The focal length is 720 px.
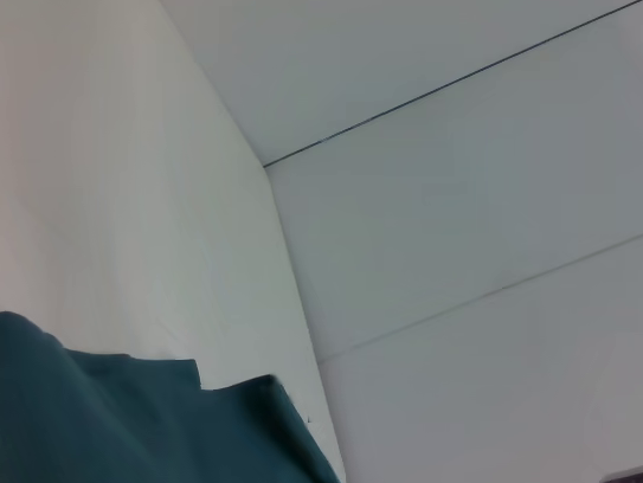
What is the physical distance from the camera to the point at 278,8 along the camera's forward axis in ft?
3.323

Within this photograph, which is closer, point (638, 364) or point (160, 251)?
point (160, 251)

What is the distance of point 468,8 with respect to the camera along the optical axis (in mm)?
1096

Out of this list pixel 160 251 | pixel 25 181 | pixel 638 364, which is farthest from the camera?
pixel 638 364

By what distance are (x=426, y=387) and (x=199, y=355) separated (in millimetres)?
469

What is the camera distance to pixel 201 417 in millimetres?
495

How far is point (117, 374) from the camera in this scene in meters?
0.416

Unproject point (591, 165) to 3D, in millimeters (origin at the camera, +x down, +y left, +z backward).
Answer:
(-108, -383, -1049)

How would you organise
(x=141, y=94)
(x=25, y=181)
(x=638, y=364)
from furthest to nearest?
(x=638, y=364) > (x=141, y=94) > (x=25, y=181)

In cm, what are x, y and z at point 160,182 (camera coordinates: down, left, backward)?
(-5.3, 14.7, -65.5)

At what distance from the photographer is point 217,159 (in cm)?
92.7

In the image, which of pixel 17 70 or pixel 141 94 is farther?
pixel 141 94

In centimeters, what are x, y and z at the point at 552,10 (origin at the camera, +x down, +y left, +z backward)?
(-35.5, -35.3, -113.6)

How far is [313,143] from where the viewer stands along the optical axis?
124.6cm

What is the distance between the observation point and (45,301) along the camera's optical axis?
1.244 ft

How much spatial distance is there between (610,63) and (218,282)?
74.9cm

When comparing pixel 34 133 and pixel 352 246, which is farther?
pixel 352 246

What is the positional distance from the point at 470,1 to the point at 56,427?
3.123ft

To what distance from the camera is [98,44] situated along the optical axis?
2.113 feet

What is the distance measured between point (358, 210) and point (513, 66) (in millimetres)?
340

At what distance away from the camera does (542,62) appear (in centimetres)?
116.8

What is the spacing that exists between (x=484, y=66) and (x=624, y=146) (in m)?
0.262

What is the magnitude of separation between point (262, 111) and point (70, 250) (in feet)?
2.486
